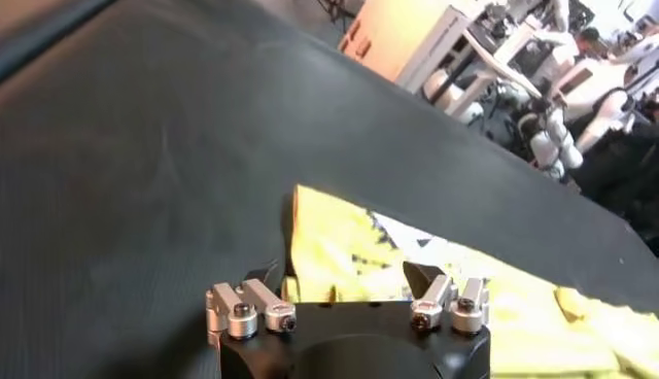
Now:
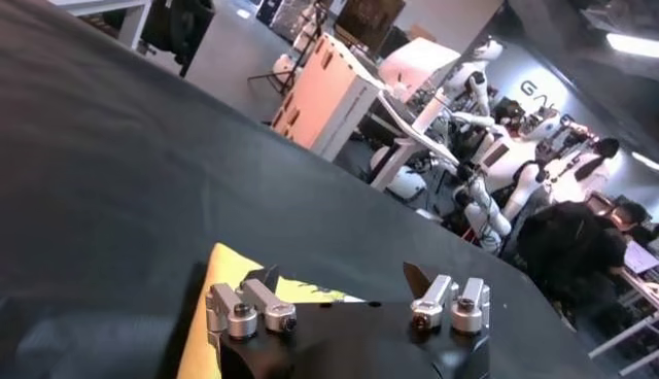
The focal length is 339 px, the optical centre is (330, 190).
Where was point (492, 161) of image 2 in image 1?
[570, 87]
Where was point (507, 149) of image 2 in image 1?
[590, 74]
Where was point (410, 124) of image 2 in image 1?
[492, 53]
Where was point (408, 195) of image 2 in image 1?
[466, 121]
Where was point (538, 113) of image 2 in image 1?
[636, 31]
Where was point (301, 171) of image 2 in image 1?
[443, 135]
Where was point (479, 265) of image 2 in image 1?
[589, 215]
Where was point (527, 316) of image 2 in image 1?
[637, 265]
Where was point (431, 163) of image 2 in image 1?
[498, 90]
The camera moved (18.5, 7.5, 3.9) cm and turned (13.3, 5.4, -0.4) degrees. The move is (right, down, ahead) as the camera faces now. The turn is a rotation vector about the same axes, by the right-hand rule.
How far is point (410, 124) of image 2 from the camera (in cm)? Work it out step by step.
In image 1: (492, 53)
Lens distortion: small
Corrected for the turn = (492, 53) rotated by (-13.3, -5.4, 0.4) degrees = (447, 142)
Parallax in x = 447 − 410 = 37 px
Pixels from centre = 447 − 330 = 117 px
Depth = (focal length × move right − pixels from centre × move ahead) / parallax = (339 × 18.5 − 117 × 3.9) / 37 = (6271.5 − 456.3) / 37 = 5815.2 / 37 = 157.2 cm
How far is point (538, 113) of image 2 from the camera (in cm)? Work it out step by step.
In image 1: (636, 31)
Lens distortion: small
Corrected for the turn = (636, 31) rotated by (-13.3, -5.4, 0.4) degrees = (565, 128)
Parallax in x = 565 − 538 = 27 px
Pixels from centre = 565 − 330 = 235 px
Depth = (focal length × move right − pixels from centre × move ahead) / parallax = (339 × 18.5 − 235 × 3.9) / 27 = (6271.5 − 916.5) / 27 = 5355 / 27 = 198.3 cm
